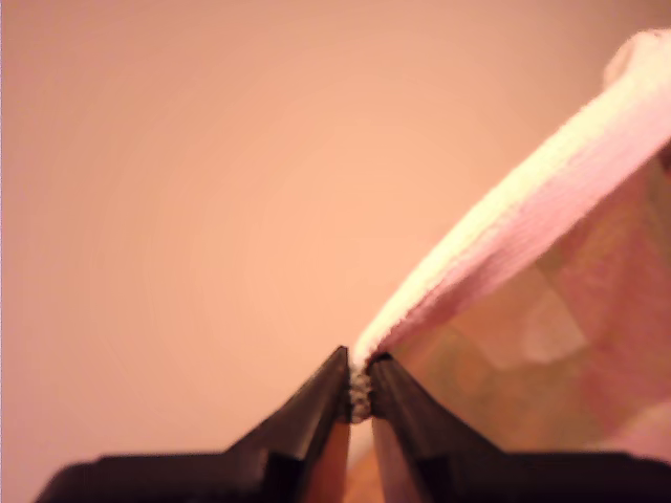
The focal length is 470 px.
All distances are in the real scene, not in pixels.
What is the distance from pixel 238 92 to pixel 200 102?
4.2cm

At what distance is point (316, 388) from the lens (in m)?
0.104

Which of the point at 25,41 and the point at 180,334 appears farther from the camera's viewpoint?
the point at 180,334

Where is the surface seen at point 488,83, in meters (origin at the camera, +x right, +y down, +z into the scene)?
(0.165, -0.207, 0.556)

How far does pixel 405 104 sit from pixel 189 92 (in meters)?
0.255

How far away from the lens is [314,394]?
0.101m

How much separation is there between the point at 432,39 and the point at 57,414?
1.955ft

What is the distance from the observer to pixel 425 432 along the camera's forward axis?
0.278ft

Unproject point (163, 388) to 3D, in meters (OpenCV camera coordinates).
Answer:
(-0.213, 0.149, 0.553)

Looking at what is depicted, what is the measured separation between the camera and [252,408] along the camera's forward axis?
602 millimetres

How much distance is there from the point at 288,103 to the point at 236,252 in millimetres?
183

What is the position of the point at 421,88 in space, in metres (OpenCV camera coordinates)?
(0.092, -0.212, 0.584)

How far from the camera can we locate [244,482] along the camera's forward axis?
2.13 inches

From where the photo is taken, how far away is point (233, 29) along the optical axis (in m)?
0.507

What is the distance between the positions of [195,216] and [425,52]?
13.11 inches

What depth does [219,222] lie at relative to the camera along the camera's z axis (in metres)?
0.541

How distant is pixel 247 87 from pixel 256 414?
39.6 centimetres

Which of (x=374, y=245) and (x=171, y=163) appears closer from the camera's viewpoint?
(x=171, y=163)

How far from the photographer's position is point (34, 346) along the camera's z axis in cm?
49.2

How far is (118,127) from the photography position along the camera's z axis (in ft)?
1.592
